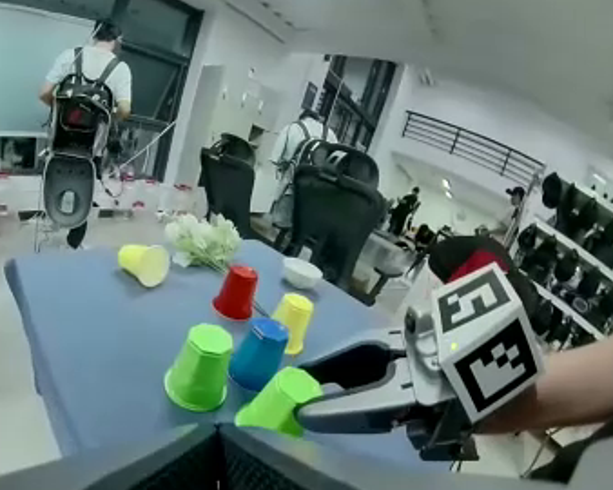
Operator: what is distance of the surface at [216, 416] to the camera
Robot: Approx. 24.6 cm
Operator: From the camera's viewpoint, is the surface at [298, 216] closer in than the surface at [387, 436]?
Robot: Nope
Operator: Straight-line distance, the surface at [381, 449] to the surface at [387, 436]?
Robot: Approx. 2.8 cm
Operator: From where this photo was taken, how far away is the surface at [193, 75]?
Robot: Approx. 284.2 cm
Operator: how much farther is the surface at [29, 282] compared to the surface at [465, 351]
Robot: Approx. 10.6 cm
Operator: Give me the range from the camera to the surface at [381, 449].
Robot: Approx. 30.7 cm
